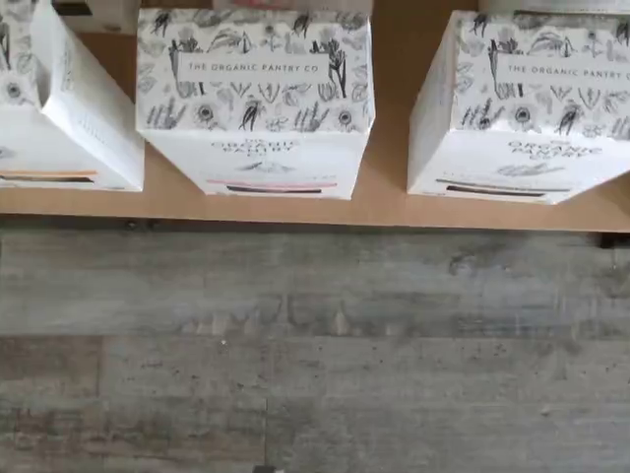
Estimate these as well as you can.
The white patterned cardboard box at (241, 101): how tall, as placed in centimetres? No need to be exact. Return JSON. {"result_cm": 19}
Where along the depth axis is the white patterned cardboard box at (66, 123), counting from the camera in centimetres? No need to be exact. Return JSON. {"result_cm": 33}
